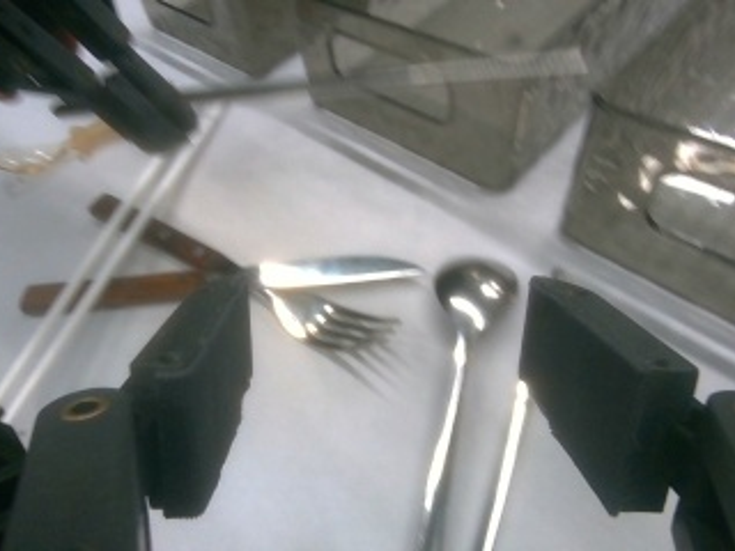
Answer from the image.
> what is distance of the spot at (173, 132) to the camera
[m] Tell me briefly.
The depth of the spot at (173, 132) is 0.220 meters.
> How far into the scene is the spot at (272, 292), counting from the camera? [m] Answer in a sentence.
In this image, the depth of the spot at (272, 292) is roughly 0.241 meters.
> I'd like the distance from the camera to the spot at (614, 324). [m] Answer in a sentence.
Looking through the camera, the spot at (614, 324) is about 0.082 meters away.
> Which has more distance from the camera: the spot at (182, 60) or the spot at (460, 70)? Answer in a sentence.
Of the spot at (460, 70) and the spot at (182, 60), the one farther from the camera is the spot at (182, 60).
> The spot at (651, 320) is how far from the camera? [m] Tell me briefly.
The spot at (651, 320) is at a depth of 0.219 meters.
> If you measured straight from the spot at (182, 60) to the spot at (651, 320) with a ruler, what would you get? [m] Answer in a sentence.
The direct distance between the spot at (182, 60) and the spot at (651, 320) works out to 0.366 meters.
> Are the camera and the spot at (676, 329) more than 0.4 meters apart?
no
> Straight-line distance, the spot at (460, 70) to the spot at (614, 324)? [m] Answer in a sentence.
From the spot at (460, 70) to the spot at (614, 324) it is 0.175 meters.
